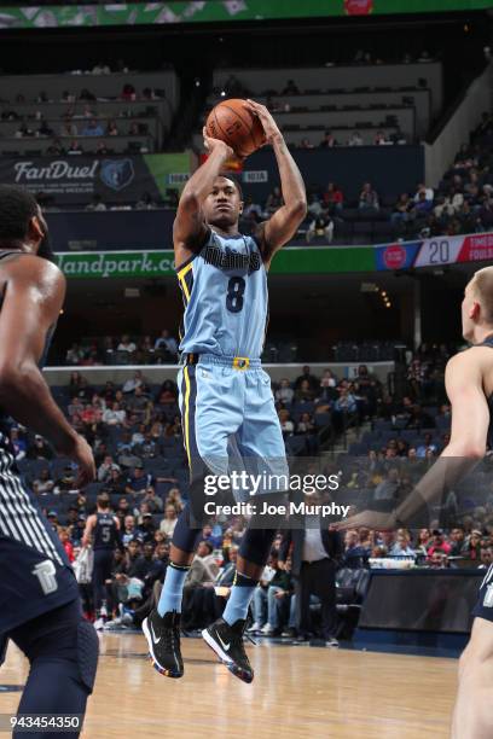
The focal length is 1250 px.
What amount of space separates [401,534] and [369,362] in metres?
12.6

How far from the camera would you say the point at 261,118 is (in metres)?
6.21

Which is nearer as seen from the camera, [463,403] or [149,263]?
[463,403]

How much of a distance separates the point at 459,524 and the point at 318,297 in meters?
18.9

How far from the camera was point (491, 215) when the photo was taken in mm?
26656

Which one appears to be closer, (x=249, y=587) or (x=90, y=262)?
(x=249, y=587)

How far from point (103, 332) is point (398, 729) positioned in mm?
29390

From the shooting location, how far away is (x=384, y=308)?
35500 millimetres

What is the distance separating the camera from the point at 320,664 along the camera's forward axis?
13297 millimetres

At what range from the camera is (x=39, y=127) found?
115 feet

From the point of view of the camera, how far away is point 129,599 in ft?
60.7

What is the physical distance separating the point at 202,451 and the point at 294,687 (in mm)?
5562

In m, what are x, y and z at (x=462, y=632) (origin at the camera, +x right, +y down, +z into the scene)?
(2.54, 3.10, 14.75)

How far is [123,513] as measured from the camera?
2077cm

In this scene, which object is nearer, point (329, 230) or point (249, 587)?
point (249, 587)

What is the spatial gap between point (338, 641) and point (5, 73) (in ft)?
89.3

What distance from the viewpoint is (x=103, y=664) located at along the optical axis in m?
13.5

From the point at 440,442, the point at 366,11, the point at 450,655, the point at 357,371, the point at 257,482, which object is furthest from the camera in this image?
the point at 366,11

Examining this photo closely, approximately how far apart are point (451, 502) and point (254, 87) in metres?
25.2

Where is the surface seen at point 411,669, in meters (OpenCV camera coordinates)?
(1.70, 3.10, 12.91)

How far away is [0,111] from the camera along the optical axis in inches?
1412

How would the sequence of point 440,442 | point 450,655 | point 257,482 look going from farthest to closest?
point 440,442
point 450,655
point 257,482

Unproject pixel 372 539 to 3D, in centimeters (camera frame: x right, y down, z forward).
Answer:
(171, 230, 1692)
